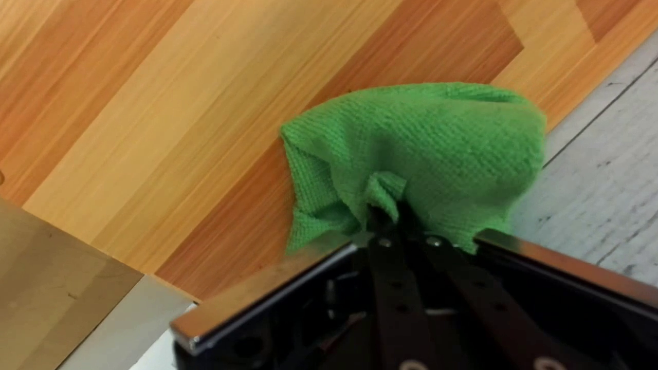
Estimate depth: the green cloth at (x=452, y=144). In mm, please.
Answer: roughly 125 mm
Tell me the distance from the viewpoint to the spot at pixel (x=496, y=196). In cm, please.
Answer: roughly 12.8 cm
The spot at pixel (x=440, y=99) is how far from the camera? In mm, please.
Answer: roughly 140 mm
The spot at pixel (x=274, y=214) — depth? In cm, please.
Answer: roughly 17.6 cm
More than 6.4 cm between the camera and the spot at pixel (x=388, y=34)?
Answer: yes
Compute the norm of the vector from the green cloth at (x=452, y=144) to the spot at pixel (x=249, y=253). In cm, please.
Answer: roughly 10.7 cm
